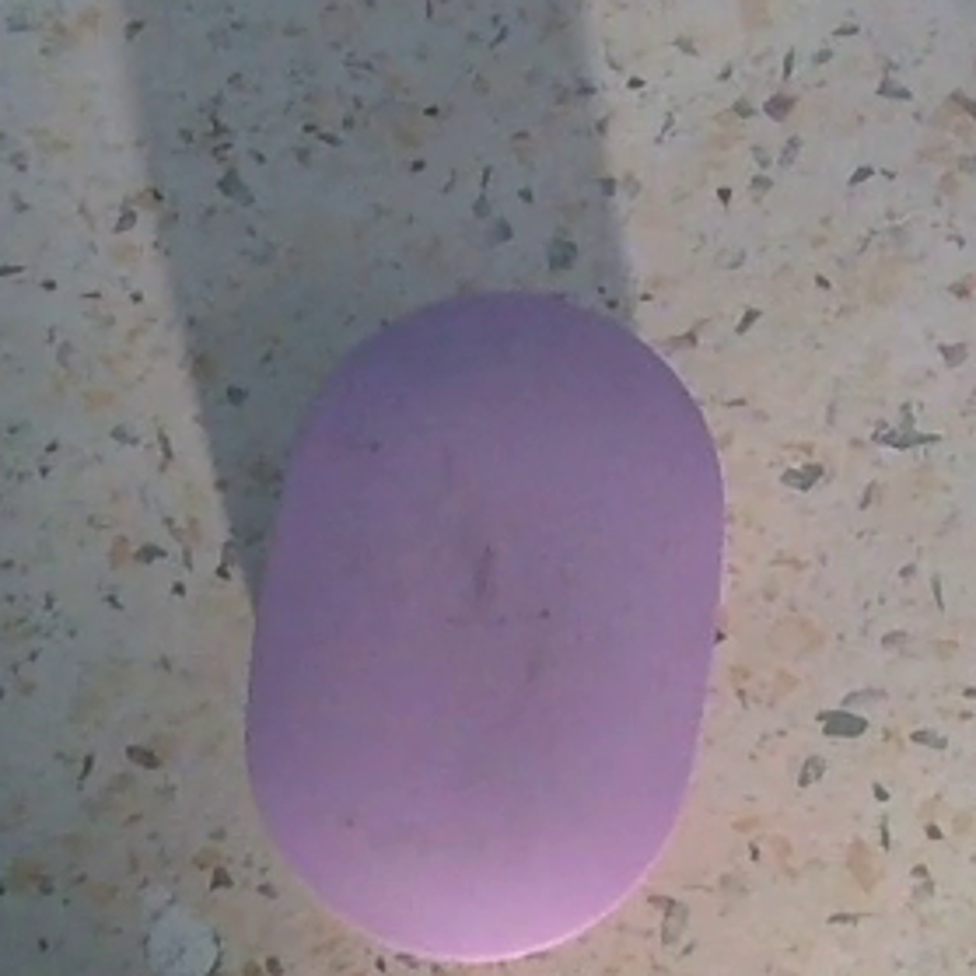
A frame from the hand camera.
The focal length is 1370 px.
Prompt: What does the lilac pill-shaped charging case @ (491, 578) measure lengthwise? A rough figure will do.
Response: About 59 mm.

Prompt: How much is the width of the lilac pill-shaped charging case @ (491, 578)? A rough figure will do.
Response: About 40 mm.

